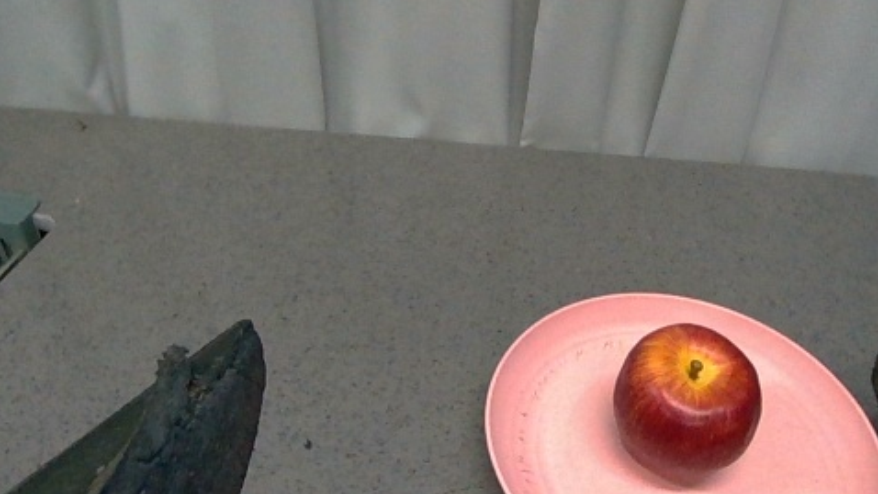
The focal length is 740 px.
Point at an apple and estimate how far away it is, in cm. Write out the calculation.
Location: (686, 388)
Edge pixels: (652, 470), (720, 334)
Apparent size = √((720 − 652)² + (470 − 334)²) = 152 px
True size ≈ 8.3 cm
Distance = focal length × true size / apparent size = 740 × 8.3 / 152 = 40.4 cm
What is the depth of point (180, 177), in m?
0.666
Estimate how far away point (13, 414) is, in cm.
43.5
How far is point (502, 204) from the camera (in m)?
0.655
